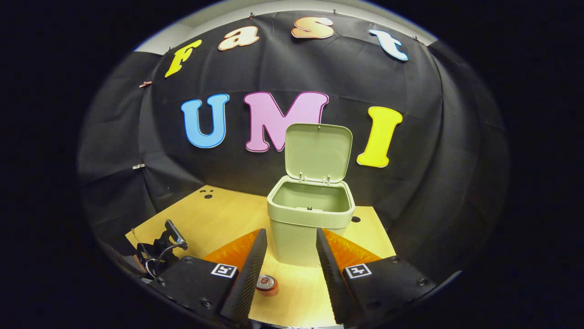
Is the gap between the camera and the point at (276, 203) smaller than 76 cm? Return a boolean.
true

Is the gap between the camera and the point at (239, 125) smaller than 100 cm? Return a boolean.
true

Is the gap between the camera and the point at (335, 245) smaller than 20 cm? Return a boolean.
true

